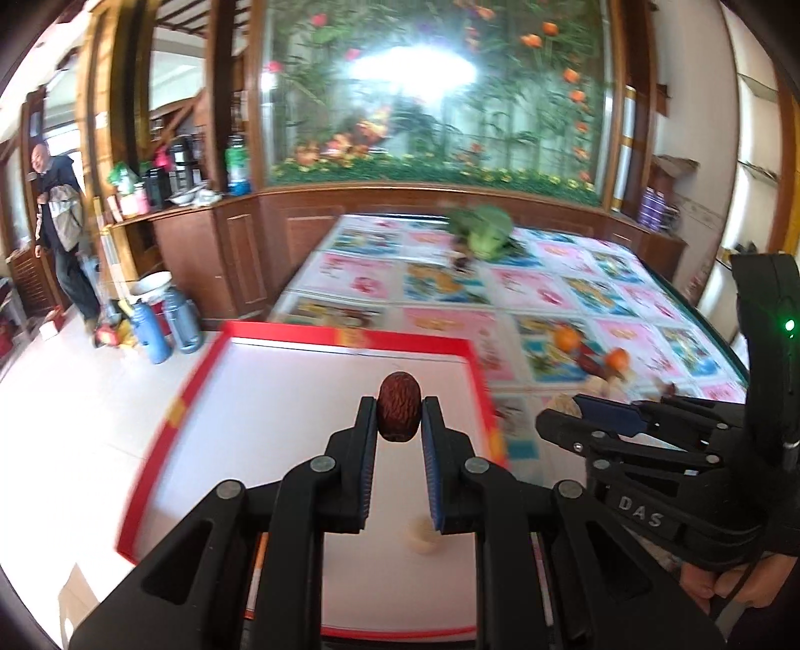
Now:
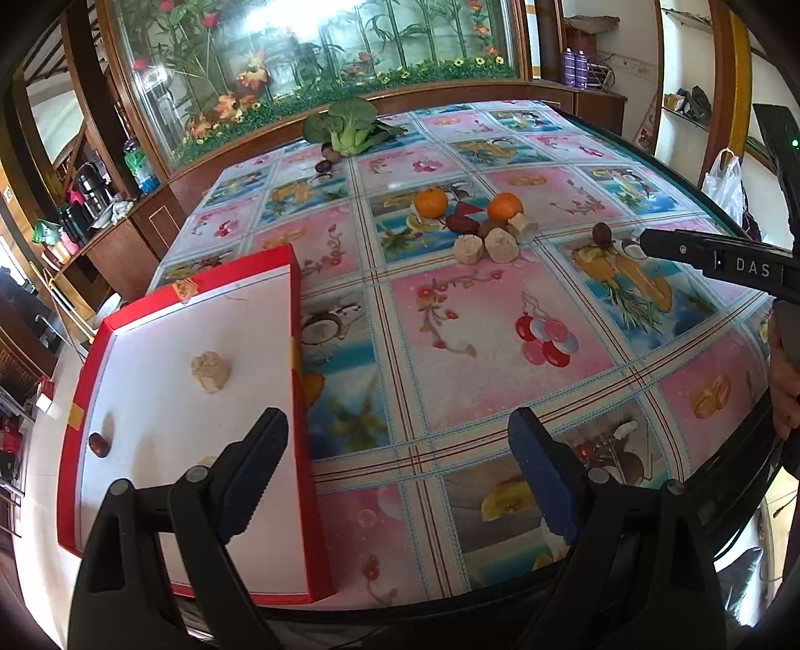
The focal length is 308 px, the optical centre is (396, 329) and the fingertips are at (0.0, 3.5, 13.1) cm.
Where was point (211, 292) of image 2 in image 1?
[378, 352]
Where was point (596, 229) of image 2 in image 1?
[667, 386]
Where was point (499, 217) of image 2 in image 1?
[614, 366]
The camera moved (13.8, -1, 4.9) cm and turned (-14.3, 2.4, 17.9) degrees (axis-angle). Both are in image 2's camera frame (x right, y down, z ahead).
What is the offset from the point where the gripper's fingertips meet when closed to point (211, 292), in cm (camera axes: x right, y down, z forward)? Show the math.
Same point in image 1: (378, 352)
Lens distortion: too large to triangulate
Depth by eye ≈ 25.2 cm
Right of the camera ≈ -17.5 cm
Down from the camera ≈ -3.5 cm
Offset = (right, down, depth) - fingertips = (-17.5, -3.5, 25.2) - (0.0, 3.5, 13.1) = (-17.5, -7.0, 12.1) cm
Is that point where the fingertips would close? no
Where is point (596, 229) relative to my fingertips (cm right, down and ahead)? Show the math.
Same point in image 1: (667, 386)
Lens distortion: too large to triangulate
Depth by eye ≈ 21.8 cm
Right of the camera ≈ 17.5 cm
Down from the camera ≈ -8.7 cm
Offset = (right, down, depth) - fingertips = (17.5, -8.7, 21.8) - (0.0, 3.5, 13.1) = (17.5, -12.2, 8.7) cm
Is that point where the fingertips would close? no
